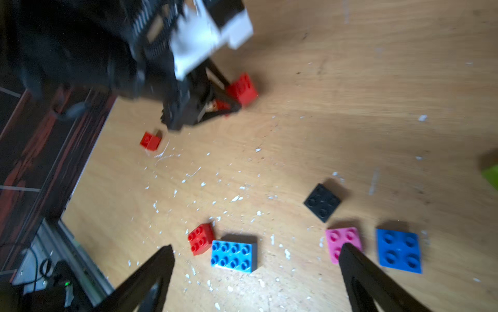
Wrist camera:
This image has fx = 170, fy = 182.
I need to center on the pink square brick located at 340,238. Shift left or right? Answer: right
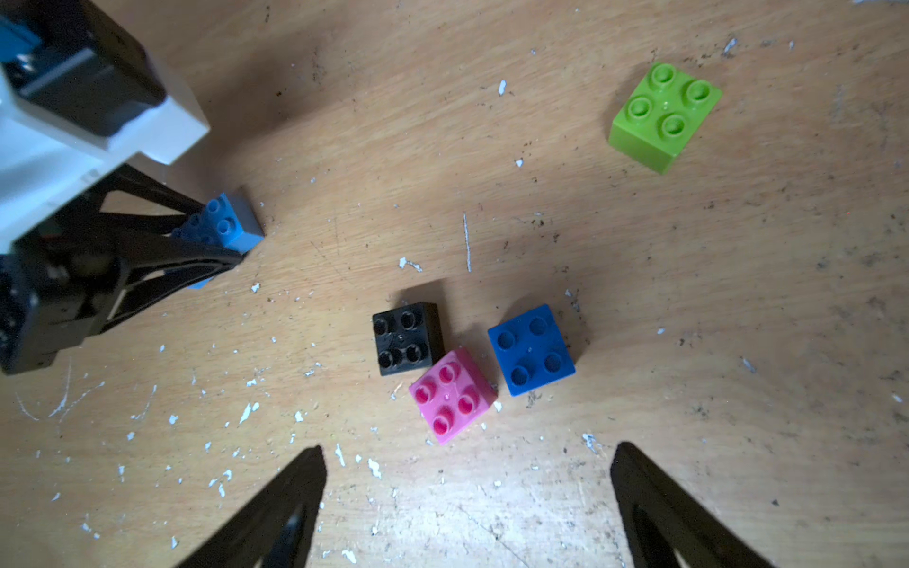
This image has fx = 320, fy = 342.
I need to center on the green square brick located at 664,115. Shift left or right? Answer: right
